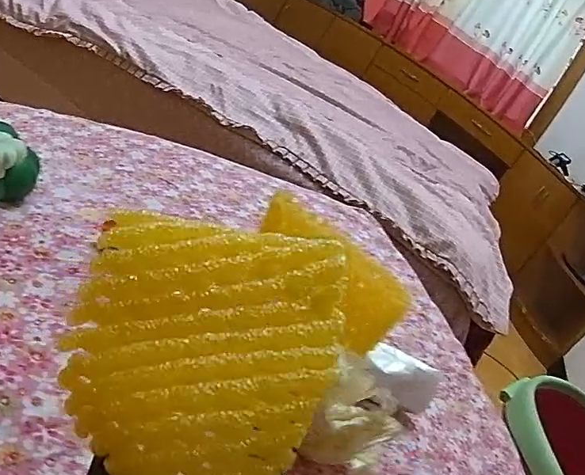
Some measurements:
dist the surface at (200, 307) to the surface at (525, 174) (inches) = 125
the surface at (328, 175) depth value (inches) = 37
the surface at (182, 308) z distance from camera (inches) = 4
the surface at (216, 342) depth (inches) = 4
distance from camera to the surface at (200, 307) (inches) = 4
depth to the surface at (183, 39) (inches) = 48
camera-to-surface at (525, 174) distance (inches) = 112
